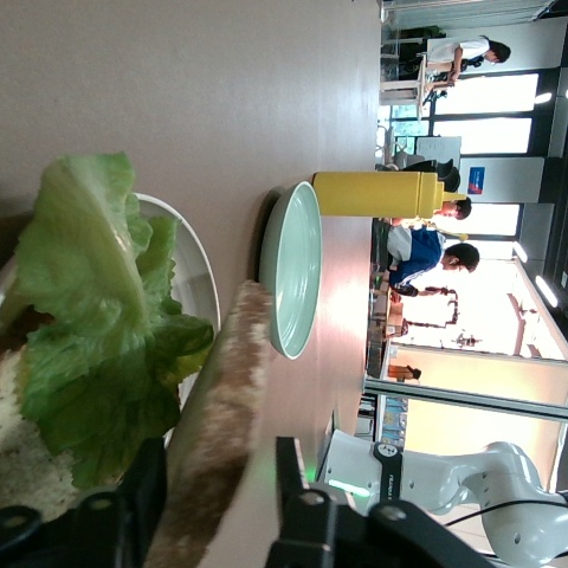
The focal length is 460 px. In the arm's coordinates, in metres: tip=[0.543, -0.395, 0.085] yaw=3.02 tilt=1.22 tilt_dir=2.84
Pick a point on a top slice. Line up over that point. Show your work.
Top slice: pixel (225, 404)
Where the gripper would land: (87, 432)
Gap right in the picture ≈ -0.001 m
Gap up in the picture ≈ 0.024 m
Picture right, in the arm's axes = (cos(yaw), sin(yaw)) = (cos(3.02), sin(3.02)) = (-0.993, 0.121)
Picture up, in the arm's axes = (-sin(yaw), cos(yaw)) = (-0.121, -0.993)
Move = gap right · picture right + gap up · picture up = -0.001 · (-0.993, 0.121) + 0.024 · (-0.121, -0.993) = (-0.002, -0.024) m
Goal = tip + move = (0.543, -0.395) + (-0.002, -0.024) = (0.541, -0.419) m
Distance to move = √((-0.002)² + (-0.024)²) = 0.024 m
Lined up before the move (within 0.02 m)? 0.024 ≥ 0.02, so no
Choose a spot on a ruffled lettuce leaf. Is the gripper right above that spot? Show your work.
Ruffled lettuce leaf: pixel (95, 343)
Where the gripper would land: (87, 432)
Gap right in the picture ≈ 0.012 m
Gap up in the picture ≈ 0.034 m
Picture right, in the arm's axes = (cos(yaw), sin(yaw)) = (cos(3.02), sin(3.02)) = (-0.993, 0.121)
Picture up, in the arm's axes = (-sin(yaw), cos(yaw)) = (-0.121, -0.993)
Move = gap right · picture right + gap up · picture up = 0.012 · (-0.993, 0.121) + 0.034 · (-0.121, -0.993) = (-0.016, -0.032) m
Goal = tip + move = (0.543, -0.395) + (-0.016, -0.032) = (0.527, -0.427) m
Distance to move = √((-0.016)² + (-0.032)²) = 0.036 m
Lined up (within 0.02 m)? 0.036 ≥ 0.02, so no
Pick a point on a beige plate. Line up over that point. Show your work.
Beige plate: pixel (201, 266)
Where the gripper would land: (87, 432)
Gap right in the picture ≈ 0.126 m
Gap up in the picture ≈ 0.042 m
Picture right, in the arm's axes = (cos(yaw), sin(yaw)) = (cos(3.02), sin(3.02)) = (-0.993, 0.121)
Picture up, in the arm's axes = (-sin(yaw), cos(yaw)) = (-0.121, -0.993)
Move = gap right · picture right + gap up · picture up = 0.126 · (-0.993, 0.121) + 0.042 · (-0.121, -0.993) = (-0.130, -0.026) m
Goal = tip + move = (0.543, -0.395) + (-0.130, -0.026) = (0.413, -0.421) m
Distance to move = √((-0.130)² + (-0.026)²) = 0.133 m
Lined up before the move (within 0.02 m)? 0.133 ≥ 0.02, so no
